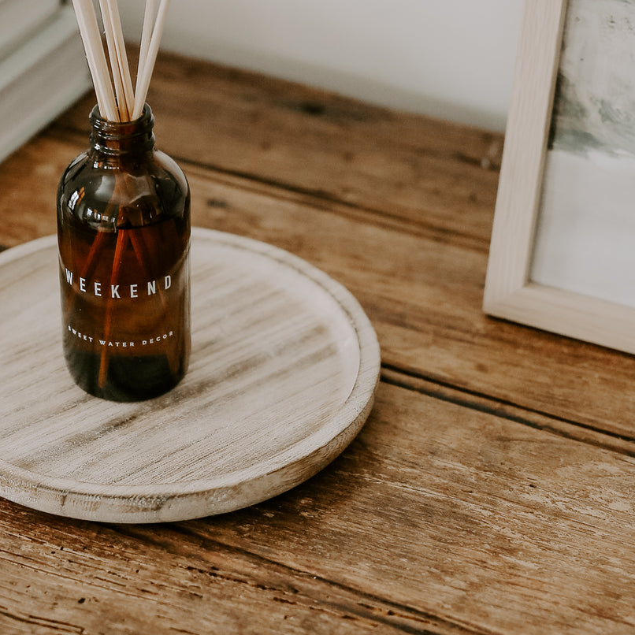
Give me a length estimate for the amber glass bottle @ (125, 265). Give it in m. A rough figure will do.
About 0.11m.
Please work out how wide the amber glass bottle @ (125, 265) is. Give it in m. A rough figure will do.
Somewhere near 0.05m.
What distance is the amber glass bottle @ (125, 265) from the camera at in m? A rough figure will do.
Roughly 0.76m from the viewpoint.
